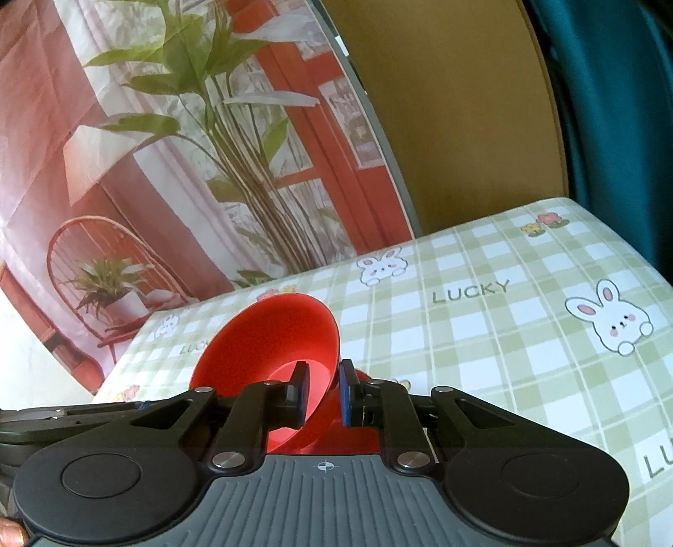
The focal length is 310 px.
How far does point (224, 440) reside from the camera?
0.062m

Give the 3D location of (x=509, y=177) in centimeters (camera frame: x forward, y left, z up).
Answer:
(44.8, -32.5, 19.8)

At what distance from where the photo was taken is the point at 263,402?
3.28 inches

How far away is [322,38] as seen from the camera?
35.2 centimetres

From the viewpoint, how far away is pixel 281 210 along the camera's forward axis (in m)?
0.549

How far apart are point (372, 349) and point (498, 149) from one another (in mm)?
392

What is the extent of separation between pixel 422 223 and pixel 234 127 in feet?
1.194

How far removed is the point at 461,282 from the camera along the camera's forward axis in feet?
1.180

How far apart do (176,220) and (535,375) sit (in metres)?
0.632

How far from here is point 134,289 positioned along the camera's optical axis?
70.8 centimetres

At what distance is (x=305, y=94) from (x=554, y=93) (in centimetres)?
41.0

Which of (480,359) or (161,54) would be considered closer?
(480,359)

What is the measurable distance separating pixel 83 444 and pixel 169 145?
559mm

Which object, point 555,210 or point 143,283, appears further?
point 143,283

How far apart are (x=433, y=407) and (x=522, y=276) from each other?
311 millimetres

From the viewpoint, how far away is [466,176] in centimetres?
47.9

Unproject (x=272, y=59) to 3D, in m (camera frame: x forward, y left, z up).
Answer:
(0.378, 0.072, 0.351)

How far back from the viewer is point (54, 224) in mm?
565

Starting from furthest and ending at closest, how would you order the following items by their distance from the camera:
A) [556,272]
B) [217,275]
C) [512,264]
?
[217,275] → [512,264] → [556,272]

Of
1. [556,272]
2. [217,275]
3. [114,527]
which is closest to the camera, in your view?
[114,527]

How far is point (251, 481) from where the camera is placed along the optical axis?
0.050 meters

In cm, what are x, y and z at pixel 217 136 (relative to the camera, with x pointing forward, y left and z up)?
(46.3, 17.1, 26.0)

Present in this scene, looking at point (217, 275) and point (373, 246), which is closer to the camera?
point (373, 246)
